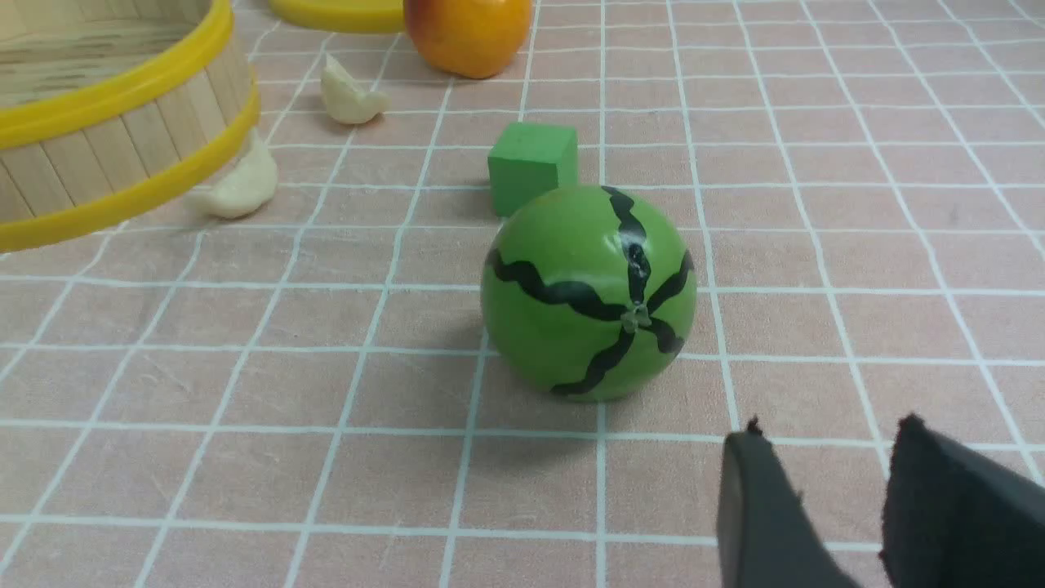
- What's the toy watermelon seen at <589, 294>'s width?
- 7.4 centimeters.
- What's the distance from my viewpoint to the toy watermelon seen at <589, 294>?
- 23.5 centimeters.
